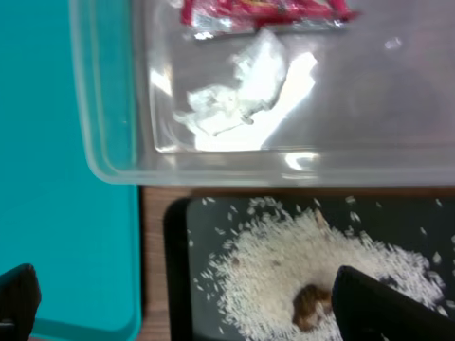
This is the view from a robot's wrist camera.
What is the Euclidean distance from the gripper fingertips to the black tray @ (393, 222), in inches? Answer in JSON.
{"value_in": 9.4}
